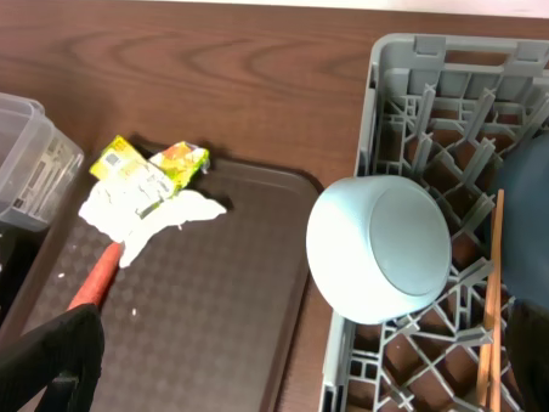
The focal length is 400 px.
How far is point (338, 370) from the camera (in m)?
0.290
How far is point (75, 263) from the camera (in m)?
0.441
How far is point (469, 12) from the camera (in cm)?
51.2
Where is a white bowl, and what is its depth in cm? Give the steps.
Position in the image: (378, 236)
Edge pixels: (355, 179), (401, 315)
Span in pixels = √((401 - 355)² + (315 - 179)²) = 144 px
Real span ≈ 10.1 cm
Depth = focal length × real span / span in pixels = 400 × 10.1 / 144 = 28.1 cm
